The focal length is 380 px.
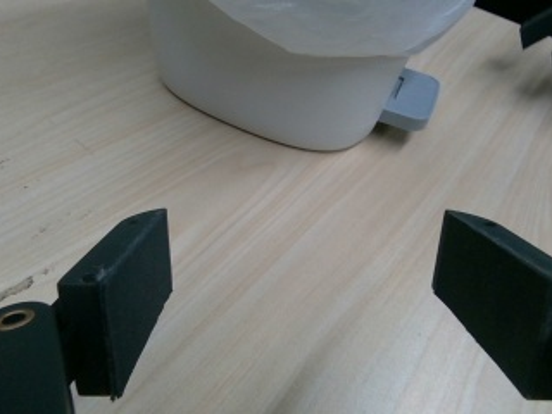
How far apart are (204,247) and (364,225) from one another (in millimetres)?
95

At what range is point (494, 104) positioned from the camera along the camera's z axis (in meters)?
0.34

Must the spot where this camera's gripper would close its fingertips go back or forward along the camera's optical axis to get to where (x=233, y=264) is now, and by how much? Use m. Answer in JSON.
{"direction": "forward", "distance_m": 0.079}

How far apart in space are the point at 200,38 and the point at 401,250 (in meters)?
0.17

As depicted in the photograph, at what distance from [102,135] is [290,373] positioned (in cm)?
18.4

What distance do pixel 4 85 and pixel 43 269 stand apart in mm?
163

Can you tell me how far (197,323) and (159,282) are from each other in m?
0.09

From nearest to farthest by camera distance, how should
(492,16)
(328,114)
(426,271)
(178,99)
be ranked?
(426,271) → (328,114) → (178,99) → (492,16)

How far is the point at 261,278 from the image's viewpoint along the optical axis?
7.48 inches

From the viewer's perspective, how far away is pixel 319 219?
0.22 metres

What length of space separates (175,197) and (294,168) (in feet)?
0.26

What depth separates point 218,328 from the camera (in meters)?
0.17

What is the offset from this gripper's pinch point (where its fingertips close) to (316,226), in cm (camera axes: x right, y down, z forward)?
(1.5, 0.4, 10.5)

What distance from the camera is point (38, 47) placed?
293 mm

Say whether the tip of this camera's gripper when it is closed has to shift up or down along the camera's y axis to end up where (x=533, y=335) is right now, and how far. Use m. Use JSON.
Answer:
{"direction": "down", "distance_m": 0.016}

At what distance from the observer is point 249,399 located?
153 mm

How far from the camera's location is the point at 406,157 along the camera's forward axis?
0.896 feet

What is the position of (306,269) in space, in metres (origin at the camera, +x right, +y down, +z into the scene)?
(0.016, 0.033, 0.198)

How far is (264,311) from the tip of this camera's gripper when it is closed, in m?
0.08

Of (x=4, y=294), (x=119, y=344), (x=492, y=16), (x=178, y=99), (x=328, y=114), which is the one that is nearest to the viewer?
(x=119, y=344)

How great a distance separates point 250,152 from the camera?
0.25 metres

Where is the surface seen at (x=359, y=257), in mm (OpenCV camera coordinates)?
(46, 28, 208)

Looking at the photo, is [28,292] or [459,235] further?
[28,292]

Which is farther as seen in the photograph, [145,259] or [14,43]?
[14,43]

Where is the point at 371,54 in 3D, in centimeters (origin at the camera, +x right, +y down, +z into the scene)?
(4.9, -7.9, 19.4)

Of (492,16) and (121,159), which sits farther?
(492,16)

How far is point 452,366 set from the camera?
0.17m
